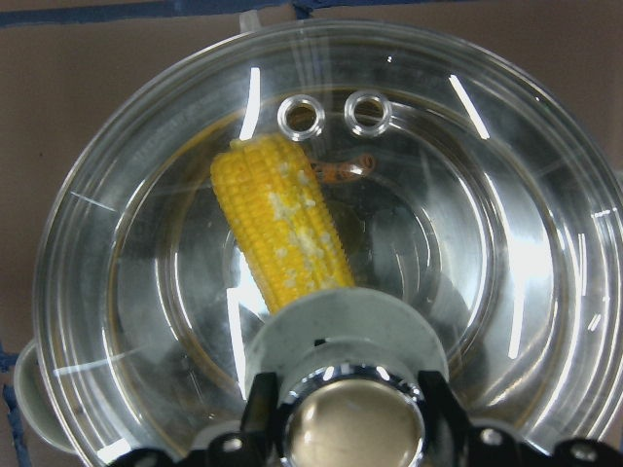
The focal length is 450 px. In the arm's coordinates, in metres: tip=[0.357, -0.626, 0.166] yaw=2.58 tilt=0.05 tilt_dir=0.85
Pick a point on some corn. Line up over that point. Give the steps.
Corn: pixel (283, 224)
Spot straight below the gripper: (346, 396)
Gap right in the image ≈ -0.026 m
Gap up in the image ≈ 0.052 m
Image right, in the arm's axes = (cos(yaw), sin(yaw)) = (cos(2.58), sin(2.58)) = (-0.846, 0.533)
Image up, in the arm's axes = (-sin(yaw), cos(yaw)) = (-0.533, -0.846)
Move = gap right × image right + gap up × image up = -0.026 × (-0.846, 0.533) + 0.052 × (-0.533, -0.846) = (-0.006, -0.058) m
Goal = tip + move = (0.357, -0.626) + (-0.006, -0.058) = (0.351, -0.684) m
Distance to move = √((-0.006)² + (-0.058)²) = 0.058 m
Lined up before the move (within 0.02 m)? 0.058 ≥ 0.02, so no
